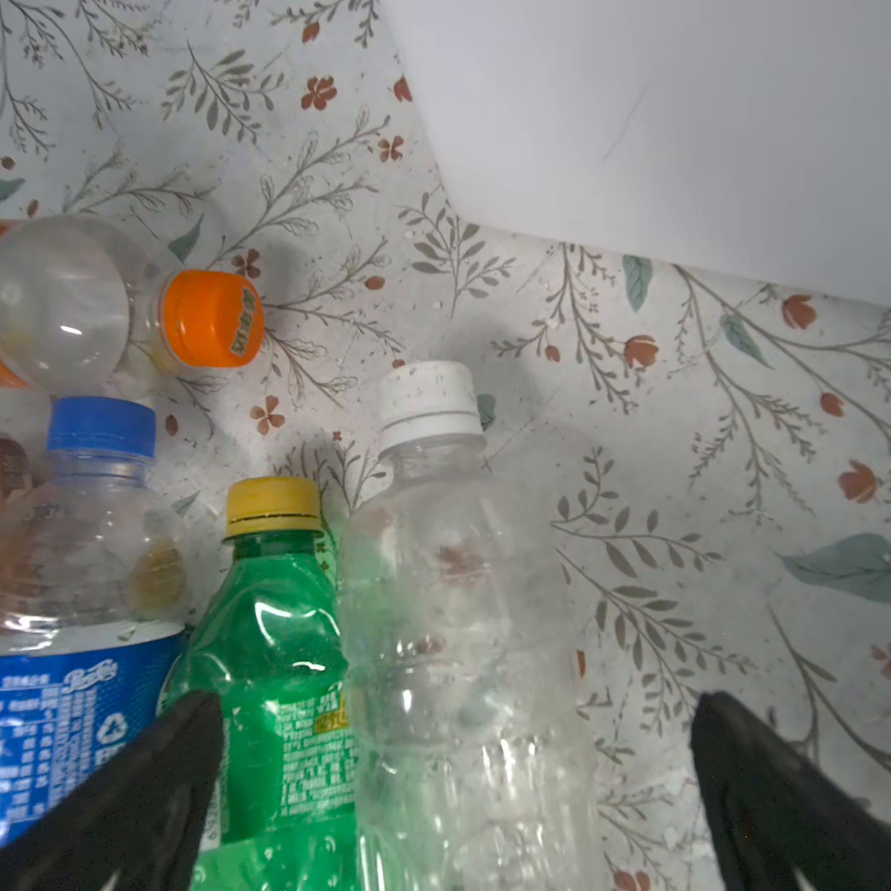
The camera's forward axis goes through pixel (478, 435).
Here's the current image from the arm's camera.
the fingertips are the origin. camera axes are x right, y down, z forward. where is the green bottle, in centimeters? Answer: (-5.8, 1.0, 5.7)
